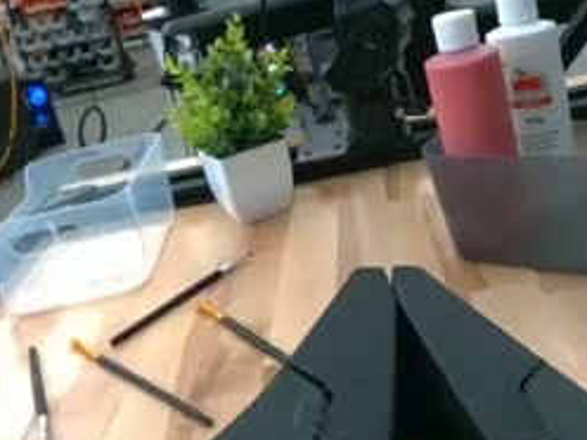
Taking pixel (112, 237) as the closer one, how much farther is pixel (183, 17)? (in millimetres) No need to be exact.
342 mm
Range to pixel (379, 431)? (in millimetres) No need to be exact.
64 mm
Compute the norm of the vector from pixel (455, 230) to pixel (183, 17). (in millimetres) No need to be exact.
607 mm
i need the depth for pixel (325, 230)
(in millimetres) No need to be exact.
645 mm
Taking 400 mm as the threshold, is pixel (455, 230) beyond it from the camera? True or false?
true
